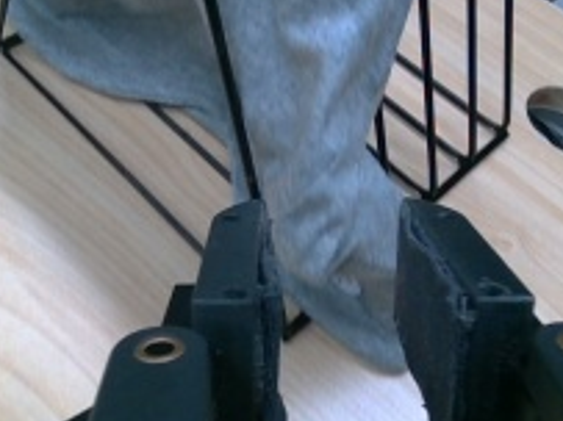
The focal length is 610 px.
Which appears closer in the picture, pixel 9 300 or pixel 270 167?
pixel 270 167

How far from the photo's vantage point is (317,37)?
14.7 cm

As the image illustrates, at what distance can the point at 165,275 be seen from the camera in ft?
0.749

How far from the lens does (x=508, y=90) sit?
0.983 ft

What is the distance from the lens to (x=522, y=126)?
0.307 meters

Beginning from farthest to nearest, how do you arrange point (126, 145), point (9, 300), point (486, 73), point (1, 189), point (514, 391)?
1. point (486, 73)
2. point (126, 145)
3. point (1, 189)
4. point (9, 300)
5. point (514, 391)

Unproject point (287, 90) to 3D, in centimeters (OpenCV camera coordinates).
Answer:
(0.1, -3.1, 15.5)

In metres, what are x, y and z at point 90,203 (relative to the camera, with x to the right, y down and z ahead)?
(-0.076, -0.003, 0.241)

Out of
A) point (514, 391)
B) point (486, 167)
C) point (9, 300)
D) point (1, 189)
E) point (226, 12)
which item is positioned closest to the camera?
point (514, 391)

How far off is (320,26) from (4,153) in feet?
0.528

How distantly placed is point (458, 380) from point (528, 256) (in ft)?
0.673

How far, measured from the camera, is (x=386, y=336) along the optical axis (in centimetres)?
22.2

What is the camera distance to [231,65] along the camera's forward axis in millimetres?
156

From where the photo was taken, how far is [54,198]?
24.0cm

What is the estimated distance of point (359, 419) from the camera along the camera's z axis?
0.688 feet

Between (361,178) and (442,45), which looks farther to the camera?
(442,45)

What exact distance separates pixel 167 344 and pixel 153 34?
222mm

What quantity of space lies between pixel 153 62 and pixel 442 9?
17.7 centimetres

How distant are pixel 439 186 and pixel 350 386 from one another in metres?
0.104

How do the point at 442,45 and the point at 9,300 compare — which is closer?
the point at 9,300

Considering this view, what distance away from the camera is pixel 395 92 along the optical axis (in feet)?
1.004

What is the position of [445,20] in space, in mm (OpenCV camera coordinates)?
(94, -109, 344)
